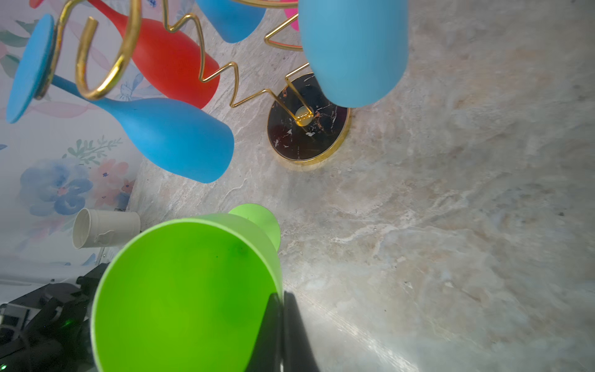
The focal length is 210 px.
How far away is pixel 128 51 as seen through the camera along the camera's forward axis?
82 millimetres

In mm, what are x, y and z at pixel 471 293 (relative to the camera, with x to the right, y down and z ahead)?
(221, 117, 242)

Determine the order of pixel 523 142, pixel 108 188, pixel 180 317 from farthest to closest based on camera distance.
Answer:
pixel 108 188, pixel 523 142, pixel 180 317

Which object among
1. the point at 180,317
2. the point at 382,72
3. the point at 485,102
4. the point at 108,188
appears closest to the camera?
the point at 180,317

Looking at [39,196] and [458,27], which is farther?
[39,196]

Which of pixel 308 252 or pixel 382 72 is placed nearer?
pixel 382 72

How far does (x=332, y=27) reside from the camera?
13.6 cm

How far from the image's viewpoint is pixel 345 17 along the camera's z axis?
12.9 centimetres

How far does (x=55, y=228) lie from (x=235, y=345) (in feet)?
2.419

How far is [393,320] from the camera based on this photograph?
27.3cm

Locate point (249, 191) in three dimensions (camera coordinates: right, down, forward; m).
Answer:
(-0.064, 0.011, 0.422)

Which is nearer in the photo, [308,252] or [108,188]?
[308,252]

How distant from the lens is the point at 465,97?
0.900ft

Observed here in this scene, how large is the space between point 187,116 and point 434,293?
350mm

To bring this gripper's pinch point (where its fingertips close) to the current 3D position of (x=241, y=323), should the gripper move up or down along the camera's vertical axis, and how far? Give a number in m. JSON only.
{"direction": "down", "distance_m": 0.032}

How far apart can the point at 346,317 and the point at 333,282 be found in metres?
0.046

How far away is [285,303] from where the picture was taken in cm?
8.3

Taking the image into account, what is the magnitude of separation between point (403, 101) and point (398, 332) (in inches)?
11.83

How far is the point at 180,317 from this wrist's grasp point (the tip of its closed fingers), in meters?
0.066

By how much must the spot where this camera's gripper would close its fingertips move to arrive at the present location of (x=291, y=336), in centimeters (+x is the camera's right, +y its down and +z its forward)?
(0.4, -0.5, -2.7)

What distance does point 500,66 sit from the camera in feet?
0.862

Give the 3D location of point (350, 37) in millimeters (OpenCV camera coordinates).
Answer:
(45, -92, 137)

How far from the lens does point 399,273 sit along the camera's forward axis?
278 millimetres

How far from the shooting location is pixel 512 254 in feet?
0.757

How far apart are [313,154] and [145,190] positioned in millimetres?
523

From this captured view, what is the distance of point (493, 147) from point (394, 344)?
26.2 cm

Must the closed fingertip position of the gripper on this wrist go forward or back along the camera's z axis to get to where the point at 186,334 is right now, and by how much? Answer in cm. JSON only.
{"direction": "forward", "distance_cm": 2.3}
